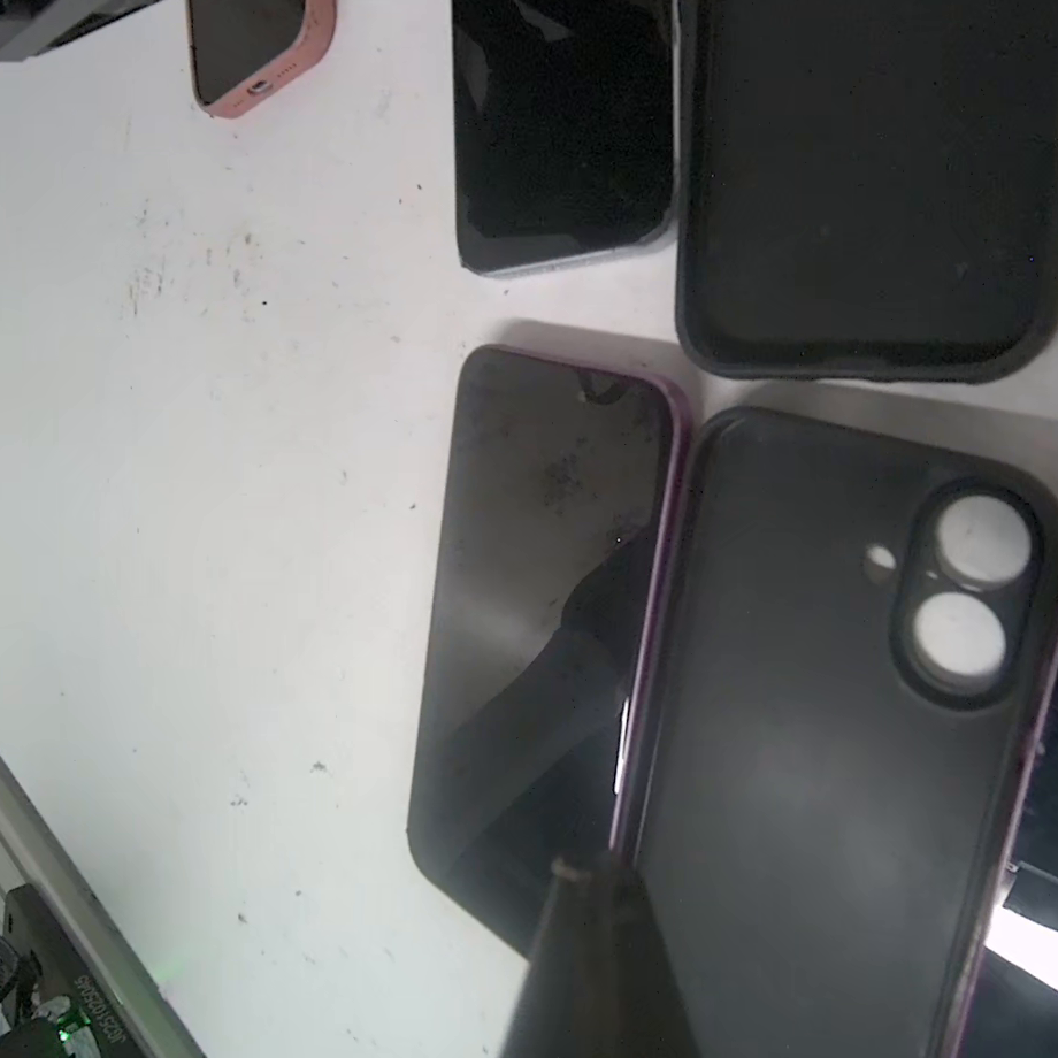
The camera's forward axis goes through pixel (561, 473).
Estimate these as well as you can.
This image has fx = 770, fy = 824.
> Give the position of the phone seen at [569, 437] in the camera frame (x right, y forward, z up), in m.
(-0.003, 0.192, 0.007)
